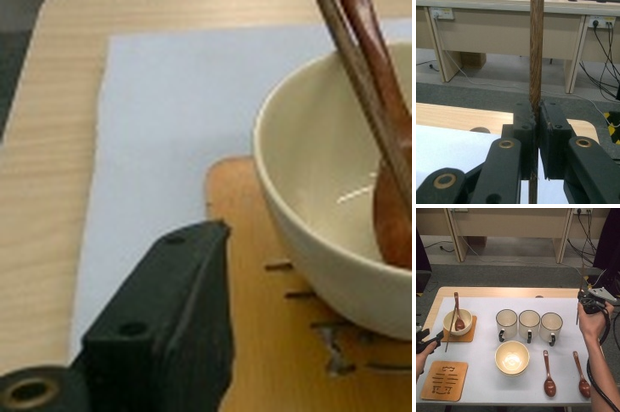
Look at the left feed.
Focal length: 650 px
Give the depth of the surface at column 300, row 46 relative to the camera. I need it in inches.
14.9 inches.
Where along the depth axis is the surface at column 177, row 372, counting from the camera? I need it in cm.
7.6 centimetres.
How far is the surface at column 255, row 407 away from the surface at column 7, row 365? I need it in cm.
10.5 centimetres.
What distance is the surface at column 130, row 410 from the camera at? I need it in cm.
7.4 centimetres.
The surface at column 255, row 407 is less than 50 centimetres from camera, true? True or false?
True.
